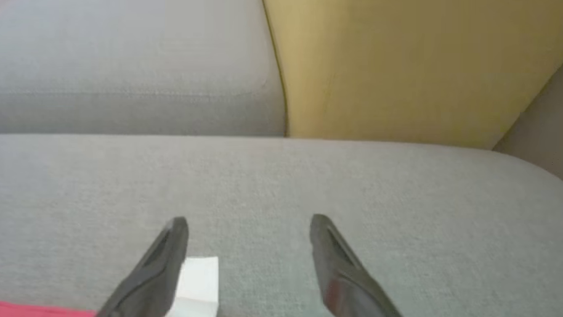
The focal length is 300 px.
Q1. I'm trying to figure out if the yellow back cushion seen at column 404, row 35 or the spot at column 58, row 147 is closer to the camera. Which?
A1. spot at column 58, row 147

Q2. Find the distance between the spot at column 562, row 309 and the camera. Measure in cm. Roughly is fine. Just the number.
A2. 21

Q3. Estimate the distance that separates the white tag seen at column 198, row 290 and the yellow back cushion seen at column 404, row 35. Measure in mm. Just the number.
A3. 323

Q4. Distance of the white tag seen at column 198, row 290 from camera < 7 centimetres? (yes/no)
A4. no

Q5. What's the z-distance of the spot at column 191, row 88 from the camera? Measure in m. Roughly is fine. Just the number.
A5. 0.43

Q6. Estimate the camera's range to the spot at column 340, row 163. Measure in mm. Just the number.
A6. 298

